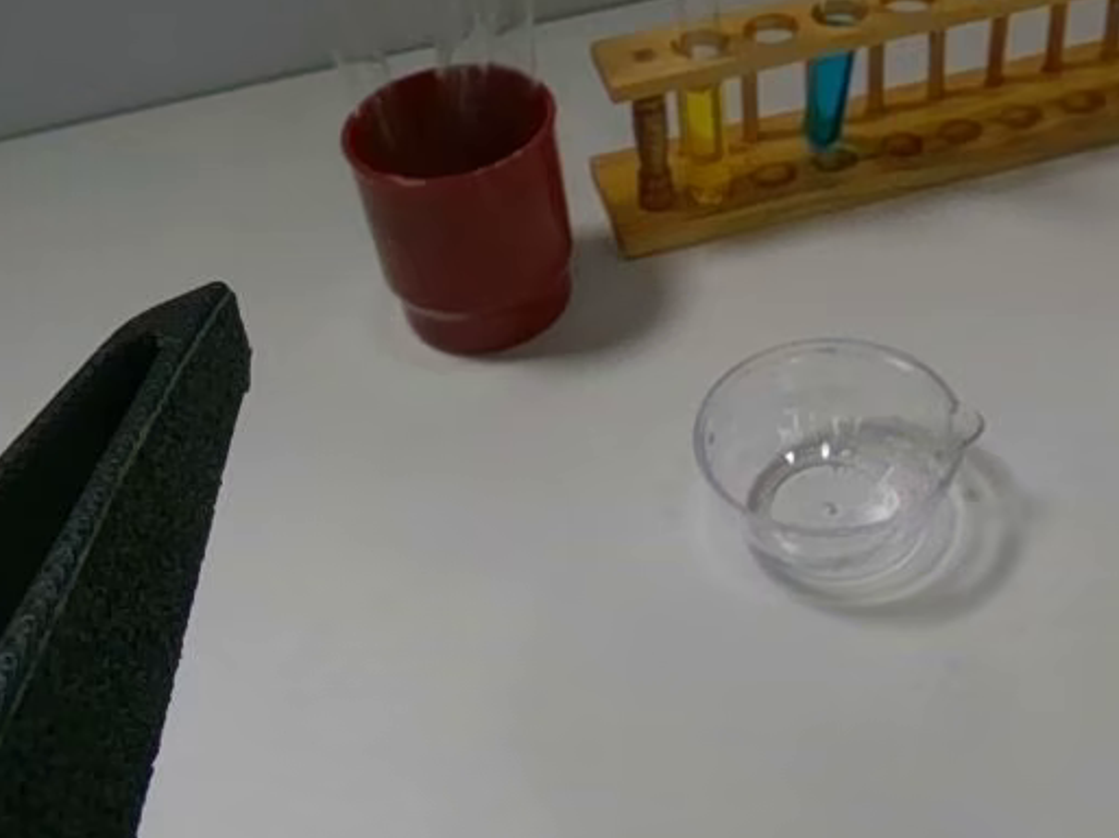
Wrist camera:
Cropping away the upper part of the picture bit by bit, which of the red cup or the blue liquid is the last to remain?
the red cup

To guard the blue liquid against a sideways collision with the red cup, on which side of the blue liquid should a bumper go, left or right?
left

To push the red cup away from the blue liquid, should I put my hand on the right or left side of the red cup, as seen from the camera?
right

If objects were handed over in order from the top of the image to the bottom, which of the blue liquid or the red cup would be handed over first?
the blue liquid

